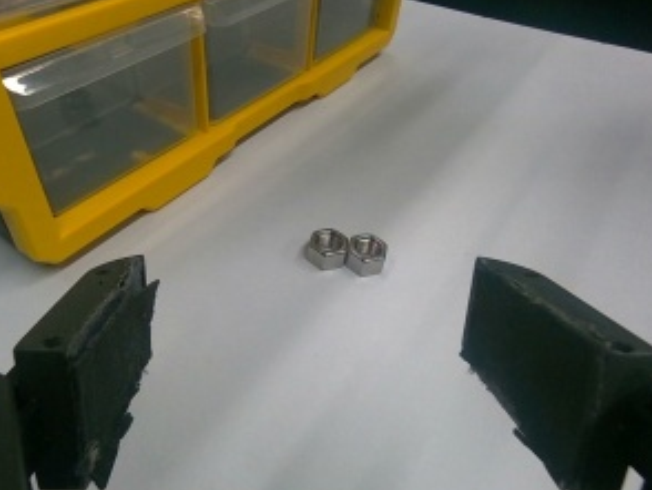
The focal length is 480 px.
depth of the nut located at (327, 249) (centimeters) = 26.4
Euclidean distance the yellow parts organizer located at (94, 92) to the nut located at (327, 249) (centimeters) = 14.4
the nut located at (327, 249) width across (centimeters) = 2.2
